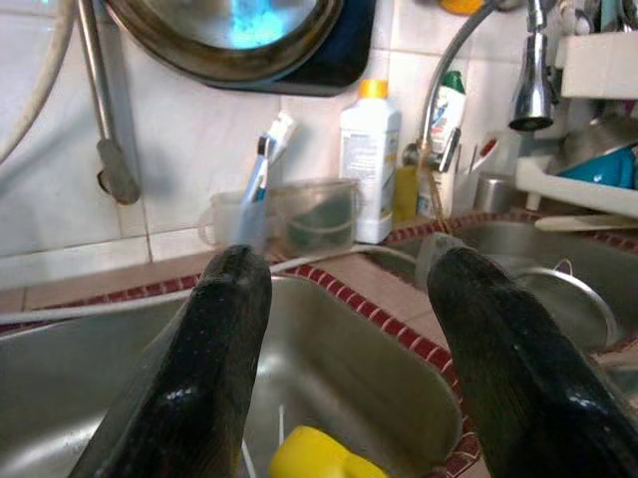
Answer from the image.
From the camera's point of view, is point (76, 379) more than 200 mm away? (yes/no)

Yes

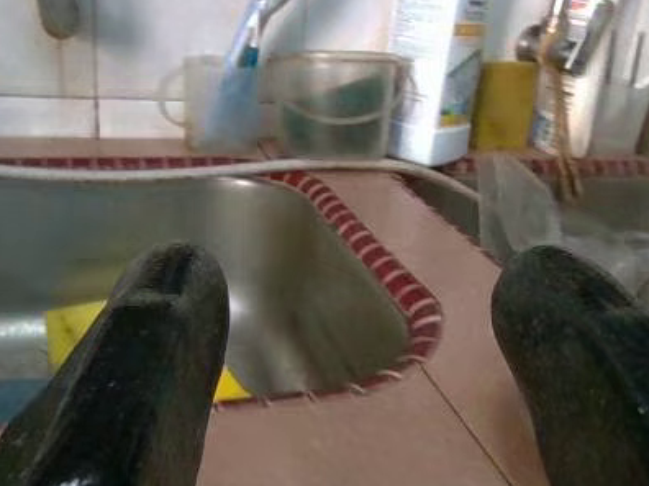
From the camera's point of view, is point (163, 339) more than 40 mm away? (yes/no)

Yes

